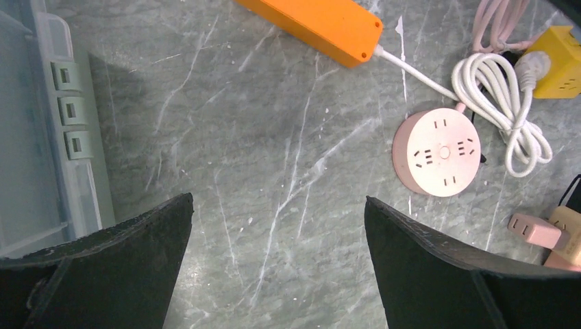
1. If your eyes travel down the frame, which of the loose pink plug at [534, 229] or the yellow socket cube at [558, 51] is the final one they meet?
the loose pink plug
2. If the photo were read like a map with north at the top, which of the loose pink plug at [534, 229] or the yellow socket cube at [558, 51] would be further north?
the yellow socket cube
3. Which side of the image, right or left, is farther from the yellow socket cube at [558, 51]?
left
